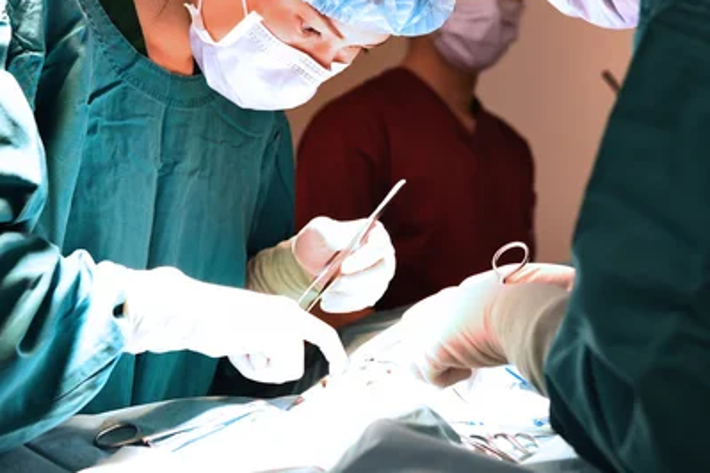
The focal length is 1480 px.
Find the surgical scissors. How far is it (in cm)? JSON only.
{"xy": [157, 438], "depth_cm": 117.9}
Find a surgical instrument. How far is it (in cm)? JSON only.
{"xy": [342, 256], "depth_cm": 137.1}
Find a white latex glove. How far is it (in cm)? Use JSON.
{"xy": [219, 322], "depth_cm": 124.1}
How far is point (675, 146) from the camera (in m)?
0.900
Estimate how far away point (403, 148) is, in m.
1.854
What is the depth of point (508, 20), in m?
1.945
